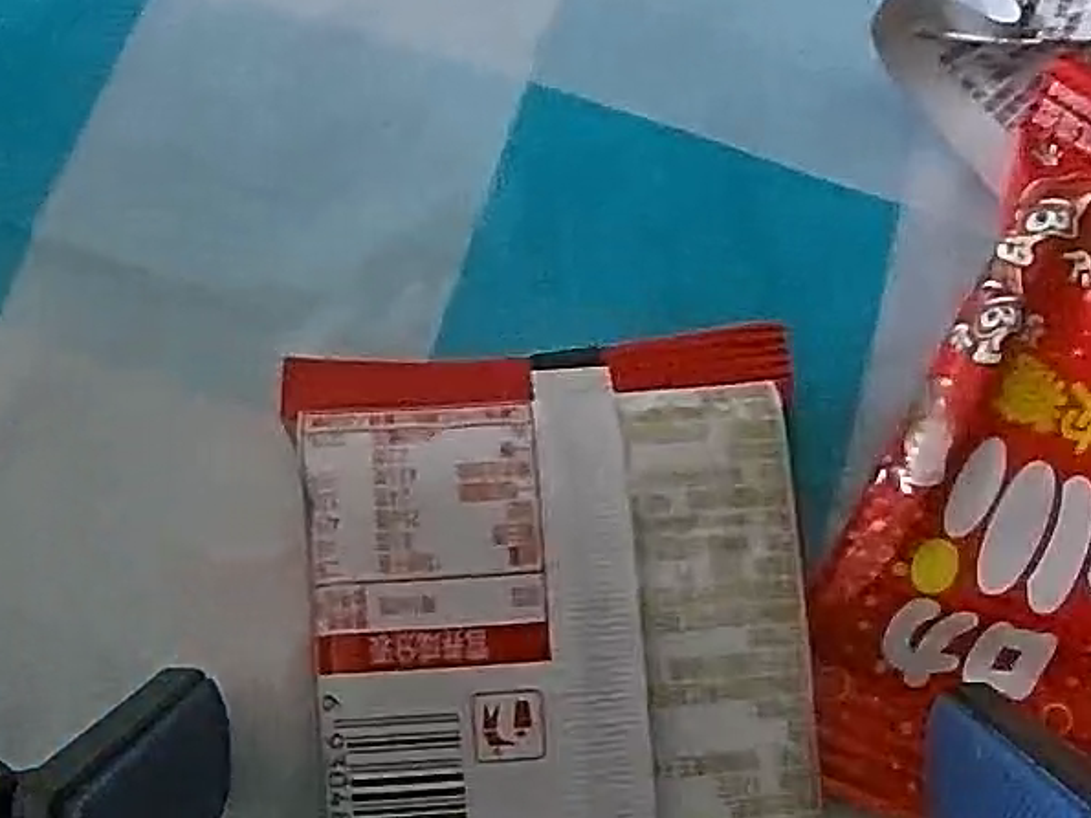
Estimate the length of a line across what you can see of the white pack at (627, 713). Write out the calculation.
True size ~ 5.8 cm
Edge pixels: (318, 737), (812, 700)
Size in pixels = sqrt((812 - 318)**2 + (737 - 700)**2) = 495 px
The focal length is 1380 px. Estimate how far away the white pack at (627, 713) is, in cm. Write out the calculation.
Distance = focal length * true size / size in pixels = 1380 * 5.8 / 495 = 16.2 cm
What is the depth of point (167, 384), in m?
0.168
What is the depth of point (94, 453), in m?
0.164
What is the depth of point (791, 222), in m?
0.185
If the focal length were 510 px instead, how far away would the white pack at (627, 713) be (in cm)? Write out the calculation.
Distance = focal length * true size / size in pixels = 510 * 5.8 / 495 = 6.0 cm
